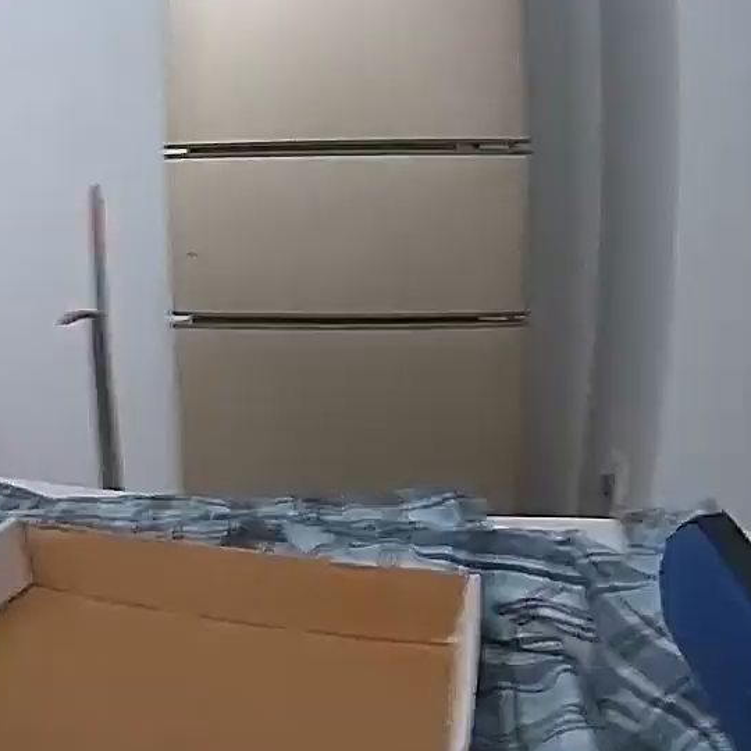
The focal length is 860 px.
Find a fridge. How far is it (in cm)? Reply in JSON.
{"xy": [348, 135], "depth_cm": 120.4}
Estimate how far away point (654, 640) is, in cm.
30.3
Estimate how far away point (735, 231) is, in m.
1.240
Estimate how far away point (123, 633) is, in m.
0.386
